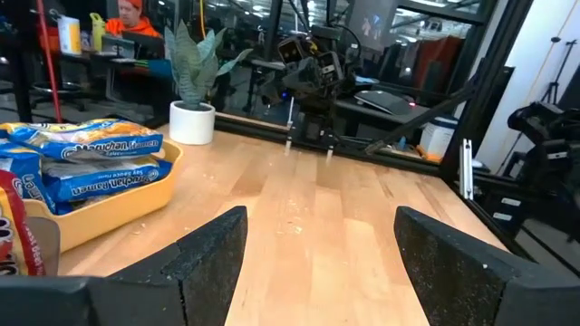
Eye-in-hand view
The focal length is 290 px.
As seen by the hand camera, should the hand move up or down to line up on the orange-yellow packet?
Down.
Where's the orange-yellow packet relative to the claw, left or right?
Left.
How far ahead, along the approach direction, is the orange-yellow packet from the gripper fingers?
60 mm.
